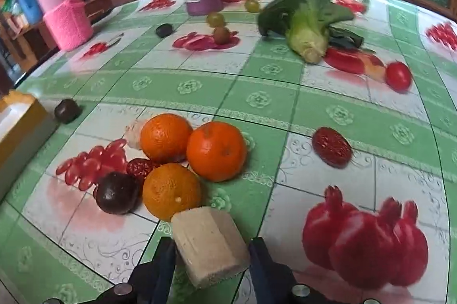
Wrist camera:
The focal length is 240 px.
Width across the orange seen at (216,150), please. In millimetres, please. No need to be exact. 33 mm.
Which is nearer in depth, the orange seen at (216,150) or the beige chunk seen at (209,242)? The beige chunk.
